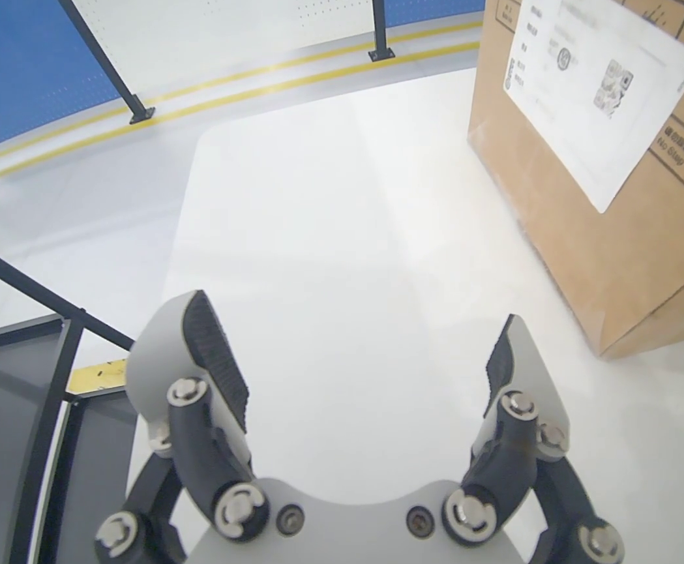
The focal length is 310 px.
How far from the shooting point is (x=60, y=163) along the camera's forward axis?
6.221 ft

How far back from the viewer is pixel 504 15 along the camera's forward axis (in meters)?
0.201

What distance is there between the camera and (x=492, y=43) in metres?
0.225

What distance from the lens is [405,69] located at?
1.975 m

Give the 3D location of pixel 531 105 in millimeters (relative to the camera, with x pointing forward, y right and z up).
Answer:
(195, 118, 110)

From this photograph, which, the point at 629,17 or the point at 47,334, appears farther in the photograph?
the point at 47,334

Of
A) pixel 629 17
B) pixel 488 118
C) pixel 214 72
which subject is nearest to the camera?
pixel 629 17

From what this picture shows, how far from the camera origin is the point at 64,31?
1.770 metres

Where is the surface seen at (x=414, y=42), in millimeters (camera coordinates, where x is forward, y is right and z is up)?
(2187, 497, 1657)

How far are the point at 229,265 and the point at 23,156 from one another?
2884 mm

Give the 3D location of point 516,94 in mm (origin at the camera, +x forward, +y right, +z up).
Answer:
(209, 117, 125)

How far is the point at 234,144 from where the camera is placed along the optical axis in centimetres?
38.4

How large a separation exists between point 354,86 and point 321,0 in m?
0.629

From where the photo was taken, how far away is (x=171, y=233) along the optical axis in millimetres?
1321

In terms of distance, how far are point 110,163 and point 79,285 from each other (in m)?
0.918

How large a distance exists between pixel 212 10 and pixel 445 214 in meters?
2.420

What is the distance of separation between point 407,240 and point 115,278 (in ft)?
4.460

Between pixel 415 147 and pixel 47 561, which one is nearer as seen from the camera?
pixel 415 147

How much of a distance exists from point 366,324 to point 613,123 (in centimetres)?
16.4

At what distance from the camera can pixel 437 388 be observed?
181 mm

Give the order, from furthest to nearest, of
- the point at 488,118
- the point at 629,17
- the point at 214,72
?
the point at 214,72 > the point at 488,118 > the point at 629,17

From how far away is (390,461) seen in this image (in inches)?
6.33

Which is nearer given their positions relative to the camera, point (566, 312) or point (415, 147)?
point (566, 312)
